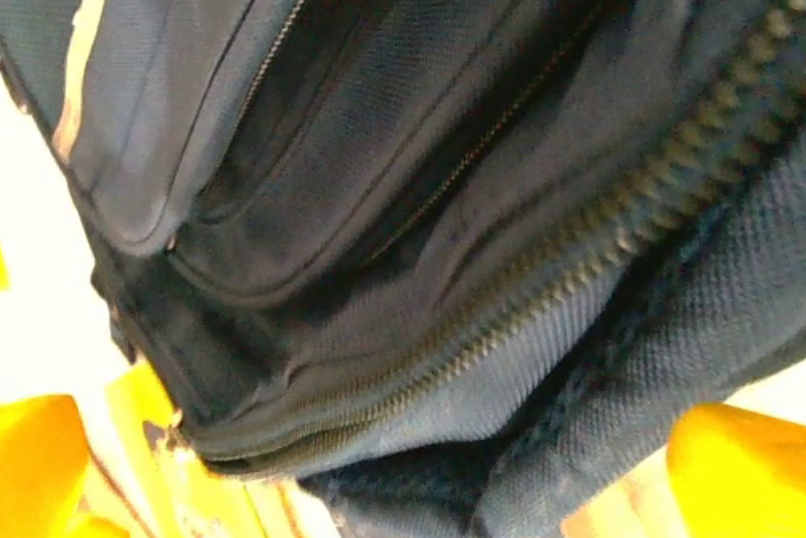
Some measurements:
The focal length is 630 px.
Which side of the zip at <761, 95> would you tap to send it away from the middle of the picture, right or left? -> Left.
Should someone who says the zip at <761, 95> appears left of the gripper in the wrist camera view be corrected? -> Yes.
